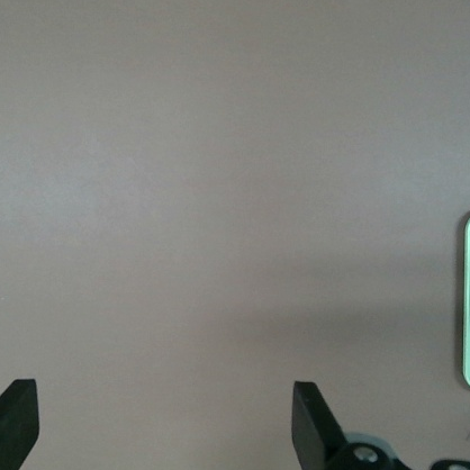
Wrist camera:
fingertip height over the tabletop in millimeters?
The drop is 456 mm.

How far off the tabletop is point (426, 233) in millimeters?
Its height is 0 mm.

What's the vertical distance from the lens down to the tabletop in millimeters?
The camera is at 617 mm.

